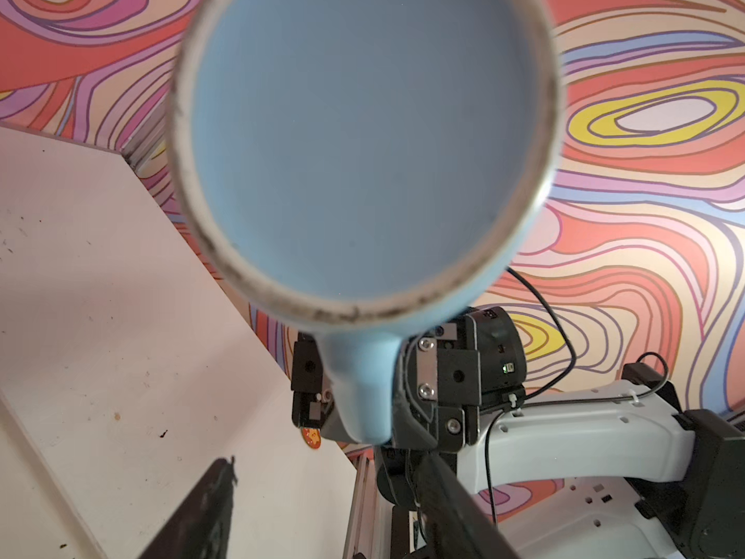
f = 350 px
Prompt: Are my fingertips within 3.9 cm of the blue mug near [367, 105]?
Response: nope

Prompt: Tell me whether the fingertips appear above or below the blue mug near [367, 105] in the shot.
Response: below

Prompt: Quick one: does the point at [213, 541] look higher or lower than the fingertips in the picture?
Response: lower

